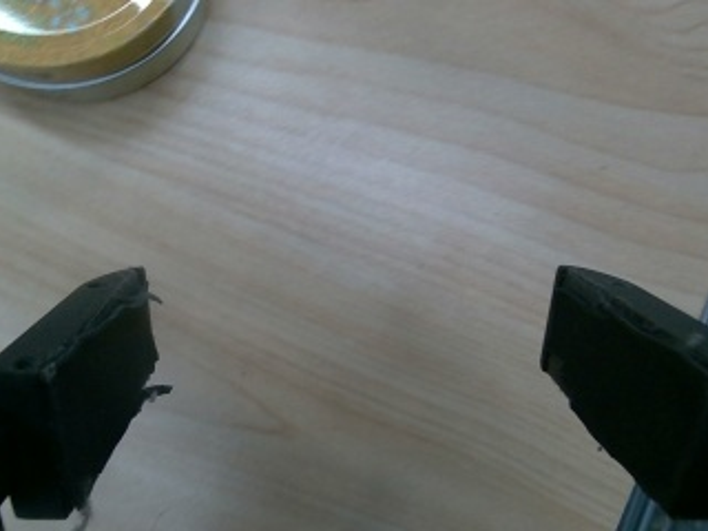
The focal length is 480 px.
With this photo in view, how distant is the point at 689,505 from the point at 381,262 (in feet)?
0.263

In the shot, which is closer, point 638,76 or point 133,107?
point 133,107

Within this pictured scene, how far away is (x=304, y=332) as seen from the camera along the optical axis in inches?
5.00

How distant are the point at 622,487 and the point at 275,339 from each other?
0.358ft

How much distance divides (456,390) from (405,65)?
9.0 cm

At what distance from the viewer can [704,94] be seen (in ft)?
0.489

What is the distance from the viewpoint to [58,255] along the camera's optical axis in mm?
115

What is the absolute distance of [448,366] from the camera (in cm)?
13.5

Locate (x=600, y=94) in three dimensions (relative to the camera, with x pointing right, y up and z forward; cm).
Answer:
(7.0, 4.9, 14.3)

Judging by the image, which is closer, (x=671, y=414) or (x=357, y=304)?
(x=671, y=414)

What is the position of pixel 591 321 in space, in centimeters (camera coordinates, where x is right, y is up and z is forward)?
(3.8, -0.9, 8.2)

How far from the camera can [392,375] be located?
0.132 m

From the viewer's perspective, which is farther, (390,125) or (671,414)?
(390,125)

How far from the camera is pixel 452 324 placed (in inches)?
5.31

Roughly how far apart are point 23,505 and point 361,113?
11.1 cm

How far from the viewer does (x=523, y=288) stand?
13.9 cm

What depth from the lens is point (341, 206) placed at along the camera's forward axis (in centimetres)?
12.9
